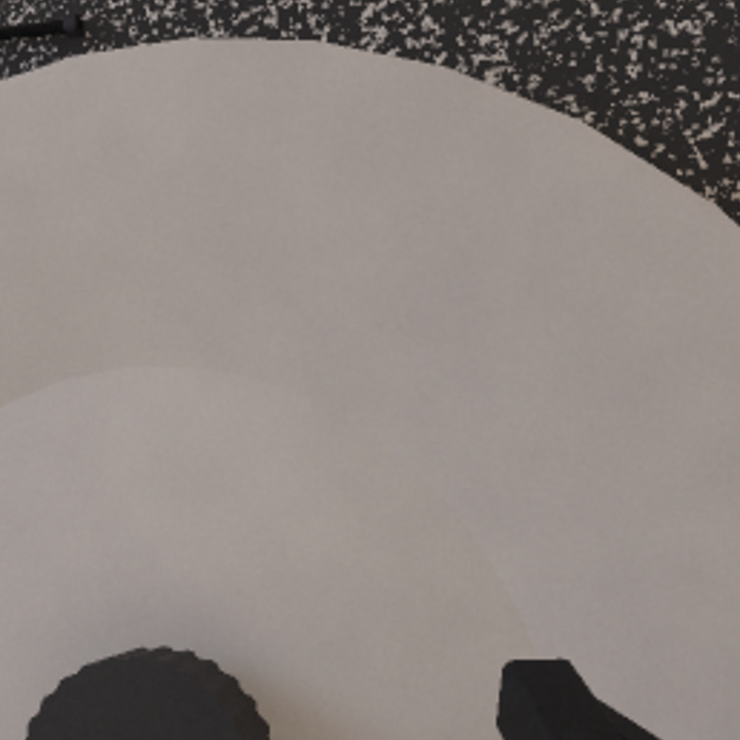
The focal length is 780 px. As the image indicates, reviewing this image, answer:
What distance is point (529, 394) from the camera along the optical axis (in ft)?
0.44

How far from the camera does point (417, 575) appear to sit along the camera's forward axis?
0.444 feet

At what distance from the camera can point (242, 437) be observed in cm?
14.4

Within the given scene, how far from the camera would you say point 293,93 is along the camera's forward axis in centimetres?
13.9

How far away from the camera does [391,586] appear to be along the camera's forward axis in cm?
13.5

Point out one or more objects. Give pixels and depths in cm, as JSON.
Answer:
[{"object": "bolt", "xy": [35, 30], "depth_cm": 17.0}, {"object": "plate", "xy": [339, 514], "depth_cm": 13.9}]

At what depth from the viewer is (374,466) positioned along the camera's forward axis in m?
0.14

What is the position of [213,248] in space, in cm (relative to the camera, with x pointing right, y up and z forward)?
(-3.0, 2.2, 14.6)

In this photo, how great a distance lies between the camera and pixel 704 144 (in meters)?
0.15

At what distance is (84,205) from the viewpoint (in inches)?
5.80
